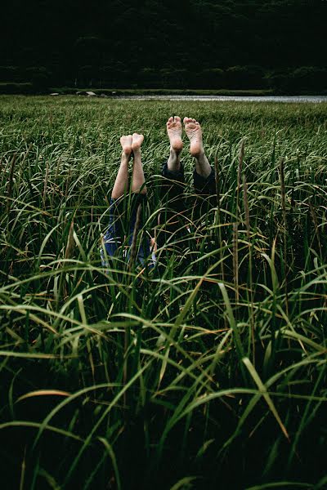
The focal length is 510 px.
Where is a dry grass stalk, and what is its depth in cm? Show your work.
Location: (249, 263)
Edges: (243, 175), (254, 364)
Span in the image = √((254 − 243)² + (364 − 175)²) = 189 px
True span ≈ 85.0 cm
Distance = focal length × true span / span in the image = 510 × 85.0 / 189 = 229.4 cm
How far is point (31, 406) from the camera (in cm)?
233.2
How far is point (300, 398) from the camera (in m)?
2.404
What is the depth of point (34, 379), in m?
2.380
